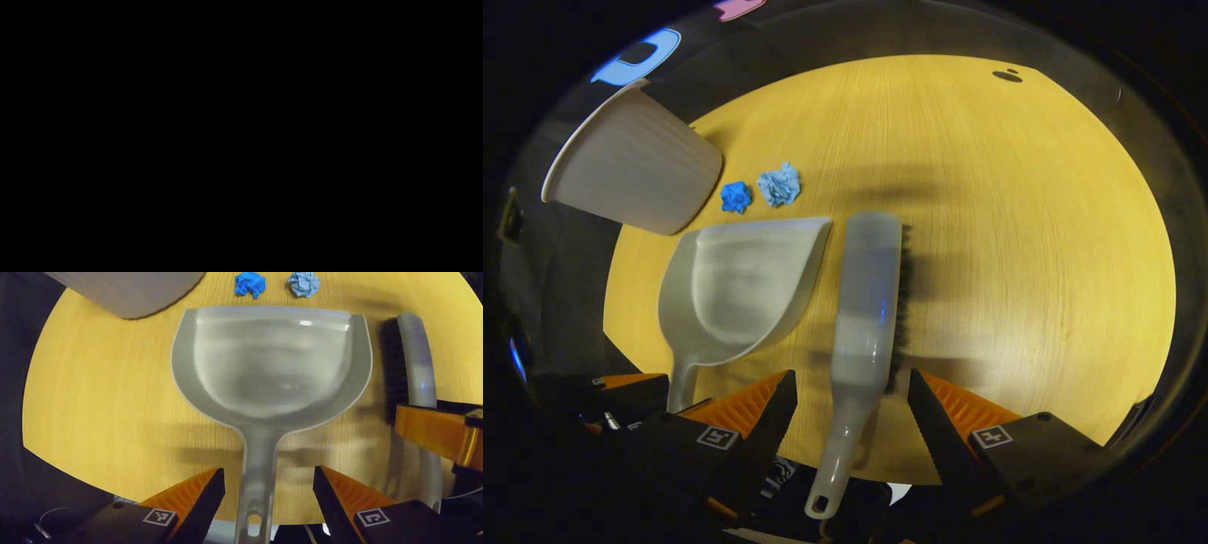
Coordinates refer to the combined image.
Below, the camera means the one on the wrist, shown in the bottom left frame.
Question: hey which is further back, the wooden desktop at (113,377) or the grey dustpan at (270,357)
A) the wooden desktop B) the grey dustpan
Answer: A)

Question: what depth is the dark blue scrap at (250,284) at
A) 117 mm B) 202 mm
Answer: B)

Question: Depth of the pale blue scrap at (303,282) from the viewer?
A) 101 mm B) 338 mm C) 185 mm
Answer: C)

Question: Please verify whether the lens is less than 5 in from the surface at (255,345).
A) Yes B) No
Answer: B)

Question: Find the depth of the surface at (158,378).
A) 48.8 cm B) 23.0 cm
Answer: B)

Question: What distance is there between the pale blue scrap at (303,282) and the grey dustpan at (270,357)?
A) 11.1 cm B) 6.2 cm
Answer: A)

